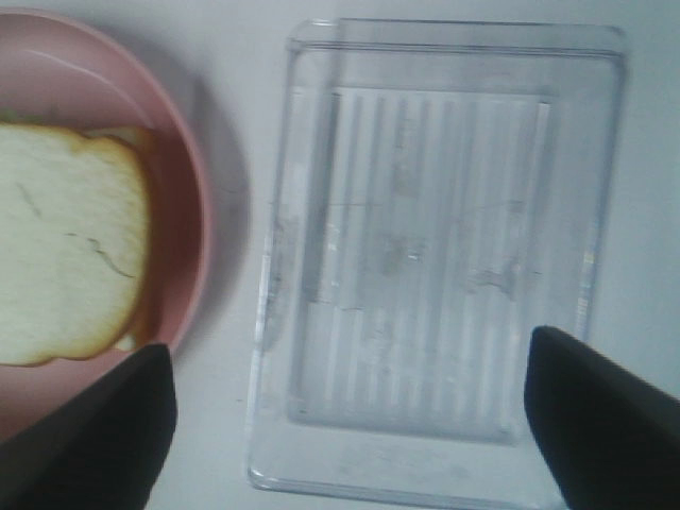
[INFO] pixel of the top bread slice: (64, 239)
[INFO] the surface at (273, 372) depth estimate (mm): 274
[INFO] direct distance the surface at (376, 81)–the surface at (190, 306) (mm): 141
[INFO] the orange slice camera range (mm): orange slice not visible
